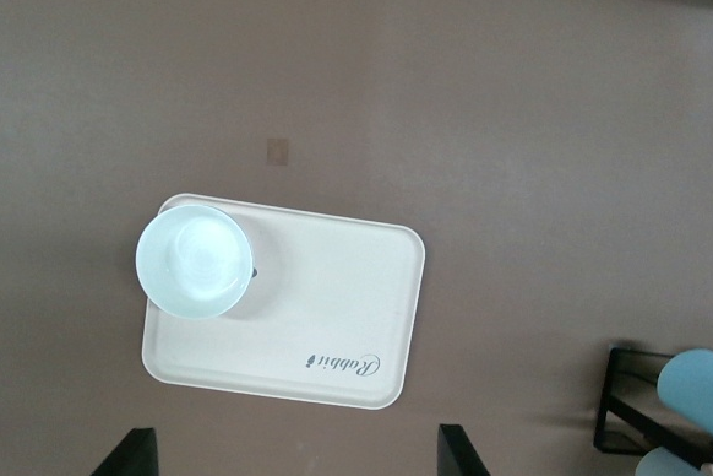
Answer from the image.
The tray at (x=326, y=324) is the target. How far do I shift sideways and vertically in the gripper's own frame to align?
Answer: Right by 0.6 centimeters, then down by 5.4 centimeters
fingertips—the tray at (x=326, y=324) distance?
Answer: 39.7 centimeters
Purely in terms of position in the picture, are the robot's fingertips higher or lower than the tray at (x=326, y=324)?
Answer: Lower
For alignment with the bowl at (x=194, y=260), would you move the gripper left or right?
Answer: Left
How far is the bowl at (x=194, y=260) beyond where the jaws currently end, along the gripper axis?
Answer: 36.6 centimeters
